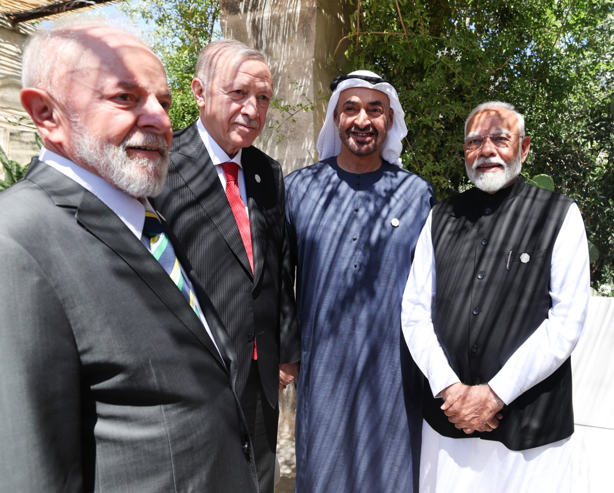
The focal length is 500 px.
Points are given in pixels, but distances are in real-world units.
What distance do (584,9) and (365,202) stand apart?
387 cm

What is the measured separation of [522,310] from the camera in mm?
2088

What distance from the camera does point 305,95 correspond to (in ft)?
11.6

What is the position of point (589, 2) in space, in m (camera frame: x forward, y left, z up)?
(4.84, -2.71, 2.34)

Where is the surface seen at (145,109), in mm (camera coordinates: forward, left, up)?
(1243, 399, 338)

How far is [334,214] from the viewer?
2611 millimetres

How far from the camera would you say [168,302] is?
3.66 ft

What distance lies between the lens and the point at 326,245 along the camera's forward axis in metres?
2.55

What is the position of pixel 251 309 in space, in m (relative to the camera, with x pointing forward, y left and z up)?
(2.05, 0.22, -0.25)

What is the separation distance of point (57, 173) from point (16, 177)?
1713 mm

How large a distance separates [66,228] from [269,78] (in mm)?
1545

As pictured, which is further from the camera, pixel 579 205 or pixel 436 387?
pixel 579 205

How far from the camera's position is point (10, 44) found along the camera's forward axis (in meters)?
4.74

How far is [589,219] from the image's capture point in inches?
232

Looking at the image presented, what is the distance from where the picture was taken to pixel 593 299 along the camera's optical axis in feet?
9.32

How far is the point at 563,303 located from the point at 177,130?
1.86 metres

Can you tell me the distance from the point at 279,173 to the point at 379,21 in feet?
6.02

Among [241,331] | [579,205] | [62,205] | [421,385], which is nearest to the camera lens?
[62,205]

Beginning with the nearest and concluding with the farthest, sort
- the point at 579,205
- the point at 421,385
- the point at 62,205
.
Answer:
the point at 62,205
the point at 421,385
the point at 579,205

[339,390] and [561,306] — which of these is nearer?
[561,306]

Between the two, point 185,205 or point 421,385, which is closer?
point 185,205

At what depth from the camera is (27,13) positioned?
459cm

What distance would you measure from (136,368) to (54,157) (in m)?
0.52
